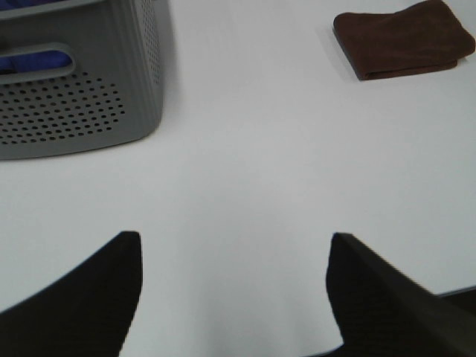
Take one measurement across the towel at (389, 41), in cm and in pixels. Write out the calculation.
Physical size ≈ 20.4 cm
Opposite edges: (342, 49), (466, 30)
Size in pixels = √((466 - 342)² + (49 - 30)²) = 125 px
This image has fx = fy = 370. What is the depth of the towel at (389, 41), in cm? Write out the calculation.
Depth = focal length · physical size / size in pixels = 370 · 20.4 / 125 = 60.4 cm
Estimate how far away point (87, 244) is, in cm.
38.1
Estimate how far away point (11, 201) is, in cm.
41.2
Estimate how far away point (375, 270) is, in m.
0.092
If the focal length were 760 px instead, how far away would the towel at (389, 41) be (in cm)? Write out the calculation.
Depth = focal length · physical size / size in pixels = 760 · 20.4 / 125 = 124.0 cm
